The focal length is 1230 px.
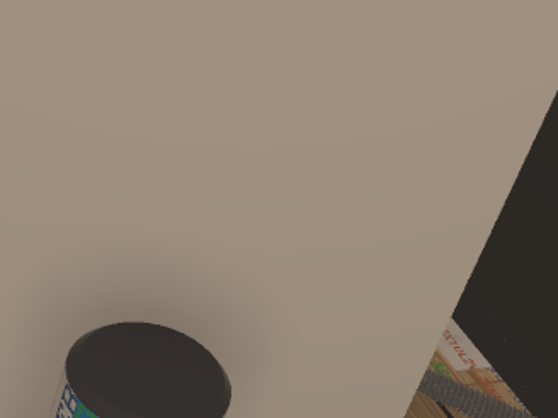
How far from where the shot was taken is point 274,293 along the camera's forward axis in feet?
1.73

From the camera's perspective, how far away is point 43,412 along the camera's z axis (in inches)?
21.93

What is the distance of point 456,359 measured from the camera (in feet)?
2.58

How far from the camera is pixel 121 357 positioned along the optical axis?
494 millimetres

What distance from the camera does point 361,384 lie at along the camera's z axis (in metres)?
0.55

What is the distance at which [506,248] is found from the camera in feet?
9.29

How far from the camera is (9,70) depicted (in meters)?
0.47

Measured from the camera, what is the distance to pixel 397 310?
0.53 meters
